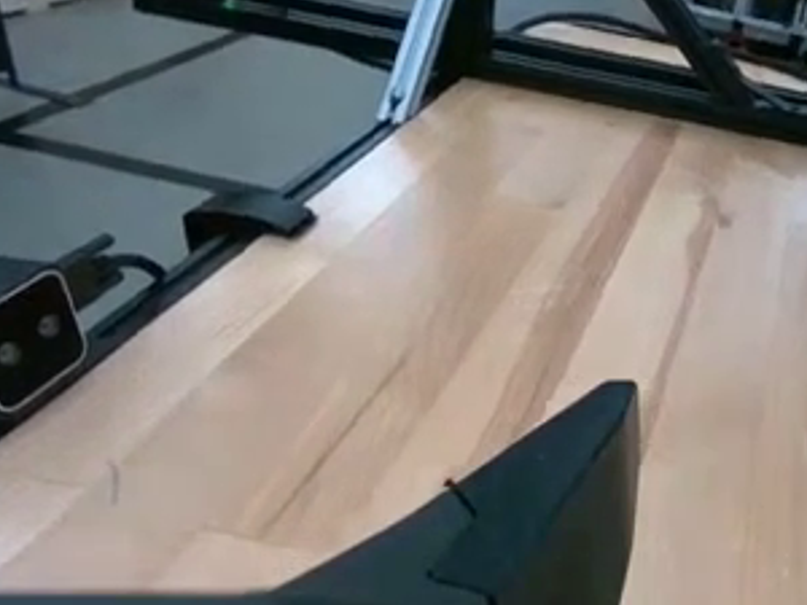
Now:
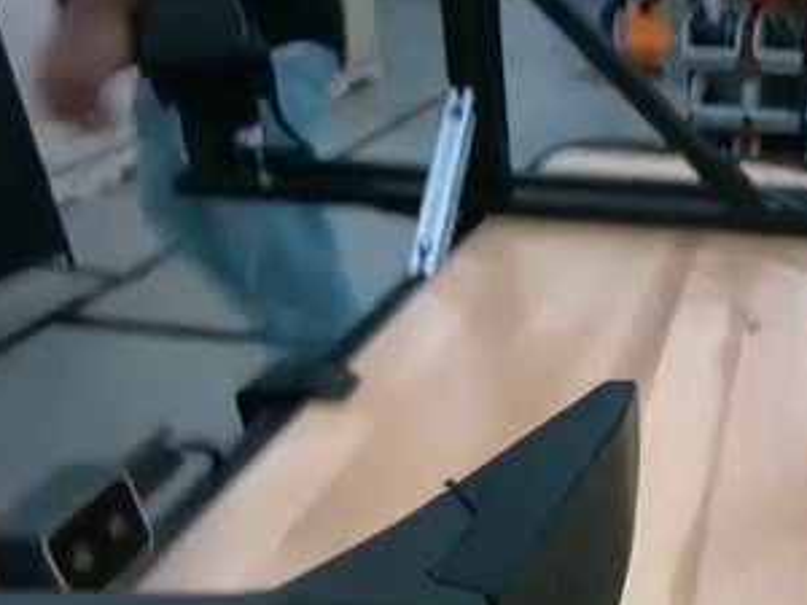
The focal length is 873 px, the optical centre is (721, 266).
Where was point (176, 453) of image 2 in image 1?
[114, 263]
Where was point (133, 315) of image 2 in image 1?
[76, 141]
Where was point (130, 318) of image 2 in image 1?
[73, 143]
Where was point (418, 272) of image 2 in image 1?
[386, 121]
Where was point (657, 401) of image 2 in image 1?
[620, 281]
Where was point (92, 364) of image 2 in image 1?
[31, 186]
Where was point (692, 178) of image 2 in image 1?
[681, 65]
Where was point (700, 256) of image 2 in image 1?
[678, 145]
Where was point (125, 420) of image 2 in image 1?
[62, 248]
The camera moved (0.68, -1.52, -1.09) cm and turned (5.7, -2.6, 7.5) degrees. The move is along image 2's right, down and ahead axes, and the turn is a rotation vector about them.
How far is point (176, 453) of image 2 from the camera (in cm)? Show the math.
Match in image 1: (114, 263)
Lens distortion: small
With the camera's turn undone = (114, 263) rotated by (-5.7, 2.6, -7.5) degrees = (176, 424)
Parallax in y = 424 - 453 = -29 px
Pixels from centre = 424 - 266 = 158 px
Depth = (focal length * move down - pixels from centre * move ahead) / parallax = (873 * (-1.52) - 158 * (-1.09)) / (-29) = (-1326.96 - (-172.22)) / (-29) = -1154.74 / (-29) = 39.8 cm
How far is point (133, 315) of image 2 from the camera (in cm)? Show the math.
Match in image 1: (76, 141)
Lens distortion: too large to triangulate
Depth ~ 224.4 cm
